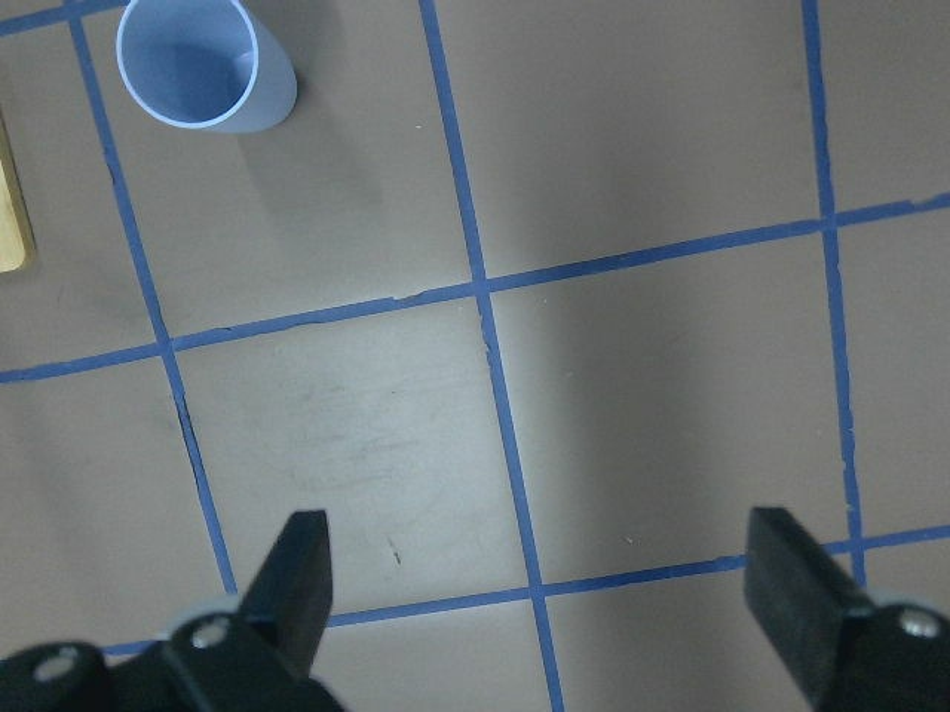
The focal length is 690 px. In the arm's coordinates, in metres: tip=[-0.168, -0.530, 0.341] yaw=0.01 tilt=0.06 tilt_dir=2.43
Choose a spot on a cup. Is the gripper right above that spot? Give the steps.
Cup: at (202, 66)
Where the gripper would land: (535, 326)
Gap right in the picture: about -0.216 m
Gap up in the picture: about 0.178 m
Picture right, in the arm's axes = (cos(yaw), sin(yaw)) = (cos(0.01), sin(0.01)) = (1.000, 0.010)
Picture up, in the arm's axes = (-sin(yaw), cos(yaw)) = (-0.010, 1.000)
Move = gap right * picture right + gap up * picture up = -0.216 * (1.000, 0.010) + 0.178 * (-0.010, 1.000) = (-0.218, 0.176) m
New position = tip + move = (-0.168, -0.530) + (-0.218, 0.176) = (-0.386, -0.354) m
Distance to move = sqrt((-0.218)^2 + 0.176^2) = 0.280 m
Lined up (within 0.02 m)? 0.280 >= 0.02, so no
